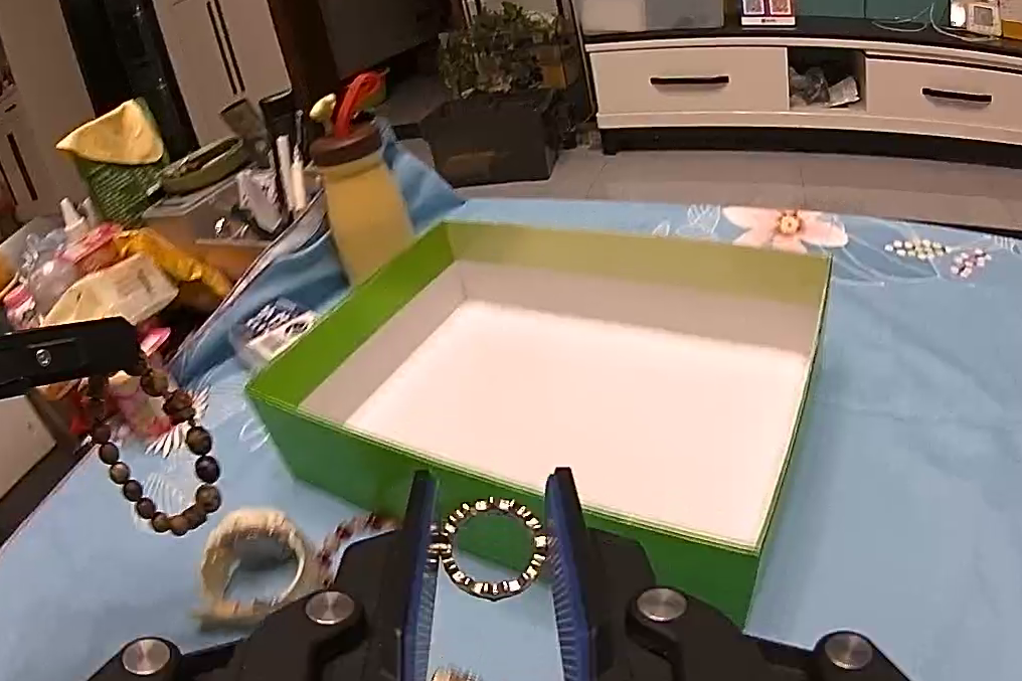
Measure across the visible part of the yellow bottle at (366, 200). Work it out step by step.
Real size ≈ 6.3 cm
Opposite edges: (328, 214), (398, 190)
Size in the image = √((398 − 328)² + (214 − 190)²) = 74 px
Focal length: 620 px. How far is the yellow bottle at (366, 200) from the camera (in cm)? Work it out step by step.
Depth = focal length × real size ÷ size in the image = 620 × 6.3 ÷ 74 = 52.8 cm
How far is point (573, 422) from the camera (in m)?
0.353
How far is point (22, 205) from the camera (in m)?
3.229
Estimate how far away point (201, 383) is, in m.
0.472
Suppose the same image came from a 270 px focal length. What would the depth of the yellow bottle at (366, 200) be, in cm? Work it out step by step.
Depth = focal length × real size ÷ size in the image = 270 × 6.3 ÷ 74 = 23.0 cm
